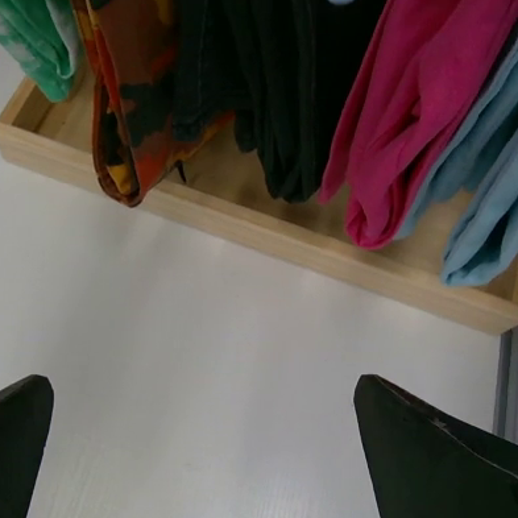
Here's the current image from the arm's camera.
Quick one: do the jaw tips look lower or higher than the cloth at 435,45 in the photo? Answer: Lower
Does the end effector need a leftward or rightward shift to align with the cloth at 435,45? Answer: Right
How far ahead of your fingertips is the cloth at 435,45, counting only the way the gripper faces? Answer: Approximately 7.0 inches
